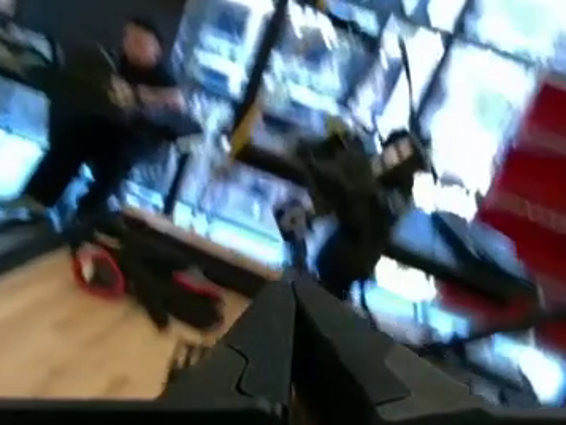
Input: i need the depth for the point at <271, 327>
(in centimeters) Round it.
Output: 8 cm
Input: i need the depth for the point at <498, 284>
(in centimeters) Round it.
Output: 119 cm
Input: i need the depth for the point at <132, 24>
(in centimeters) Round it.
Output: 312 cm
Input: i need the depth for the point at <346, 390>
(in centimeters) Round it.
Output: 7 cm
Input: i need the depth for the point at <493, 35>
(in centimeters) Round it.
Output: 307 cm
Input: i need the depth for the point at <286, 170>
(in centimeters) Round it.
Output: 116 cm
